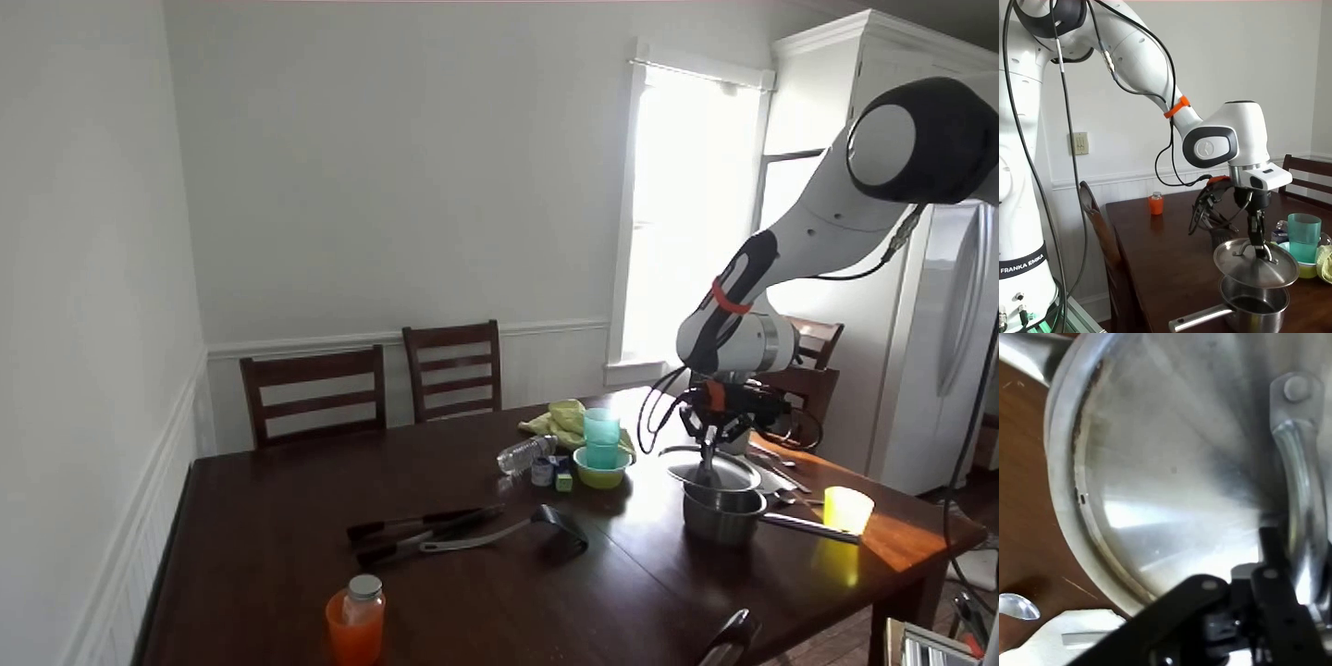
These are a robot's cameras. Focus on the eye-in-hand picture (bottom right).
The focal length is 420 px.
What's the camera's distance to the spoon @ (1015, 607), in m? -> About 0.38 metres from the camera.
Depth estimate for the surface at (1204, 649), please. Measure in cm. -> Approximately 12 centimetres.
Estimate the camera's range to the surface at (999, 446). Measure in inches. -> 12 inches, roughly.
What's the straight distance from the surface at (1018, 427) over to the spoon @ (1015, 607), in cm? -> Around 16 centimetres.
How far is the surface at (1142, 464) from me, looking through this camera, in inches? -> I'd estimate 7 inches.
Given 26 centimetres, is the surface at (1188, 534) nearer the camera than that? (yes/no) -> Yes.
